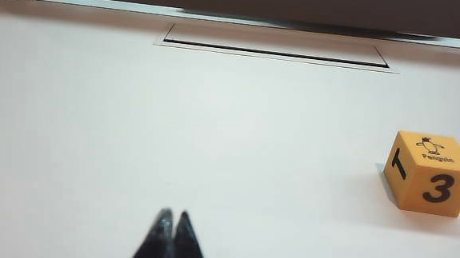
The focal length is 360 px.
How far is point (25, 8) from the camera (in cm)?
73.6
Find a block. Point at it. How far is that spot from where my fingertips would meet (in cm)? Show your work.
Where the fingertips would meet: at (175, 225), depth ≈ 9.5 cm
Block: at (422, 171), depth ≈ 30.2 cm
Forward = object depth − fingertip depth = 30.2 − 9.5 = 20.7 cm
Right of the fingertips ≈ 18.4 cm
Down from the fingertips ≈ 3.8 cm
Total distance = √(forward² + right² + down²) = √(20.7² + 18.4² + 3.8²) = 28.0 cm
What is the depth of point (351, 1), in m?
0.671
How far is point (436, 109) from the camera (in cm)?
48.6
